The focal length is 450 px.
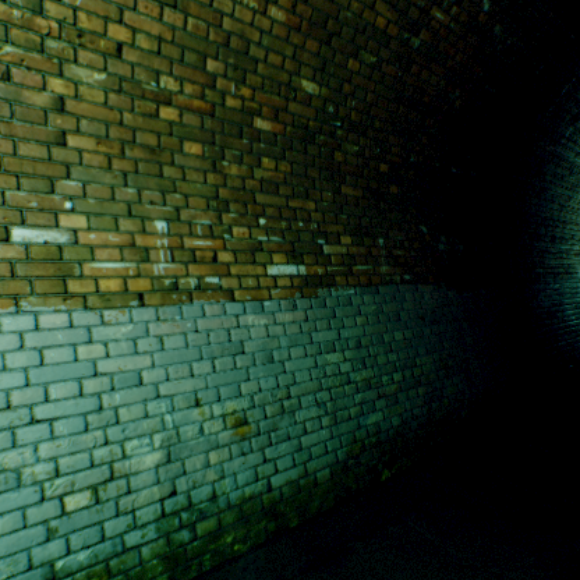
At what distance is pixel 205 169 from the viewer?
3232 mm

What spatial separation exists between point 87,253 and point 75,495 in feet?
4.23

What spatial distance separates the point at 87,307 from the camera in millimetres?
2577

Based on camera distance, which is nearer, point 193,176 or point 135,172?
point 135,172

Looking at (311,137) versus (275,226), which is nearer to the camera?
(275,226)

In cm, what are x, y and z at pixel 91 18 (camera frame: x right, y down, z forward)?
(-109, -150, 272)

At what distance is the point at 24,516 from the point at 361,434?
2279 millimetres

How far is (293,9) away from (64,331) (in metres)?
2.72

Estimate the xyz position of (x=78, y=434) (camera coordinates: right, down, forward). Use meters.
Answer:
(-1.07, 0.75, 2.37)

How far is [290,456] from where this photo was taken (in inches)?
120

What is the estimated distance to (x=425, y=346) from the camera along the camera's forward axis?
14.3ft

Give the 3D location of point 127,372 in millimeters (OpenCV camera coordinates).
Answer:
(-905, 478, 2597)

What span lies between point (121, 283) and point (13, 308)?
1.80 feet

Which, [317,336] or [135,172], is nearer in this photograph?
[135,172]

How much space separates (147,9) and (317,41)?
1.32m

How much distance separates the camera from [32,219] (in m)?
2.53

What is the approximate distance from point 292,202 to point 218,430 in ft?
6.16

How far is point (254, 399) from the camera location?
3.03m

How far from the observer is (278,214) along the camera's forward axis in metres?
3.58

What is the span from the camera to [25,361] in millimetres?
2331

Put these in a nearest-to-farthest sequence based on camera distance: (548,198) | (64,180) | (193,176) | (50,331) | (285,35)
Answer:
(50,331), (64,180), (193,176), (285,35), (548,198)

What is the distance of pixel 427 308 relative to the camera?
179 inches

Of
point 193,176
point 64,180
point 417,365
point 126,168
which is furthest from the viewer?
point 417,365
